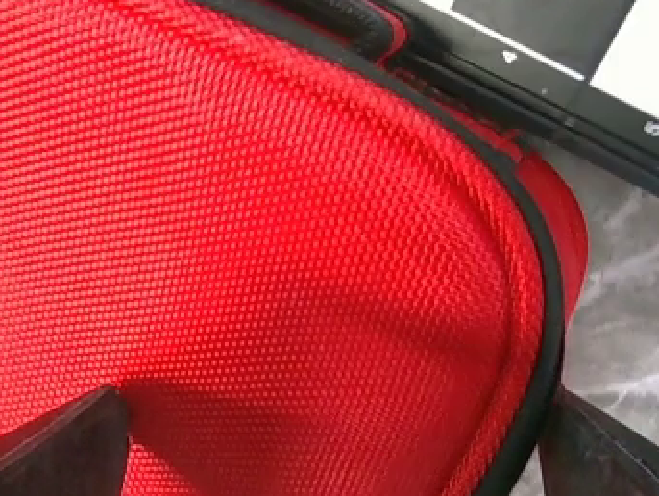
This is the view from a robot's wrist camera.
<question>Are the camera and point [89, 339] separated by more than 30 cm? (yes/no)</question>
<answer>no</answer>
<question>Find the depth of point [523, 6]. (Unit: centimetres)</question>
<answer>17.8 cm</answer>
<question>Is point [658, 352] nearer to the camera than point [275, 435], or the other way round?</question>
<answer>point [275, 435]</answer>
<question>So how far away from us is point [644, 43] in this picture? (Unit: centimetres)</question>
<answer>17.1 cm</answer>
